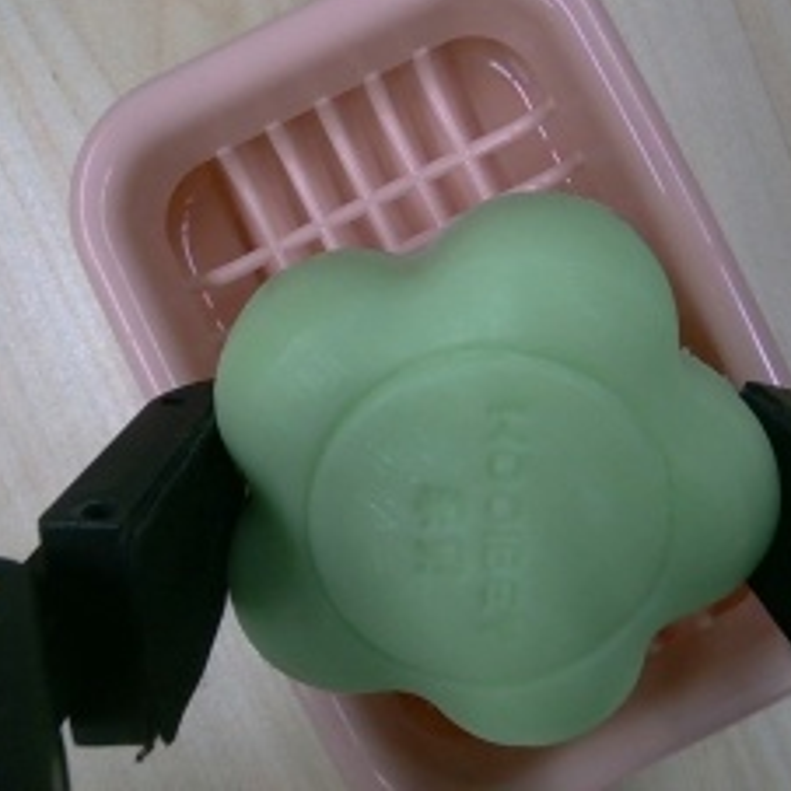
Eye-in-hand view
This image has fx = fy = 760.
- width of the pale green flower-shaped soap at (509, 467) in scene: 0.057 m
